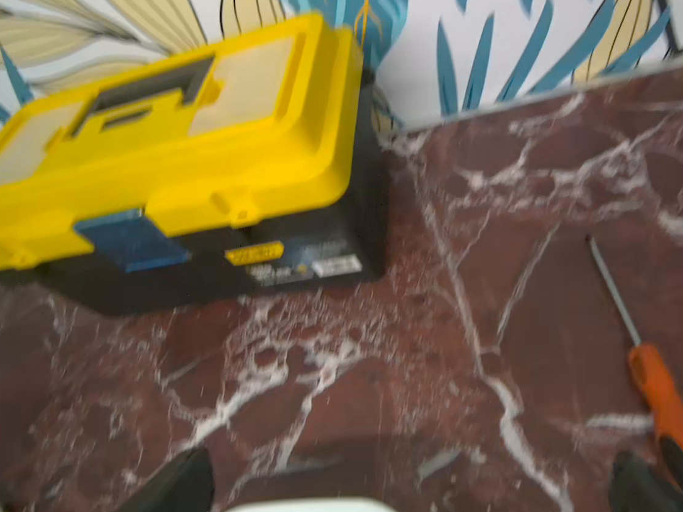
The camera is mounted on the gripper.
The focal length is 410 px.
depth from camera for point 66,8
Roughly 471 mm
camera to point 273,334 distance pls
Roughly 413 mm
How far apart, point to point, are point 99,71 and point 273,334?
Roughly 365 mm
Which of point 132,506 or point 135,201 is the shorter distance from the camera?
Point 132,506
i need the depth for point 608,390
Roughly 268 mm
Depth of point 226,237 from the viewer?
Roughly 331 mm
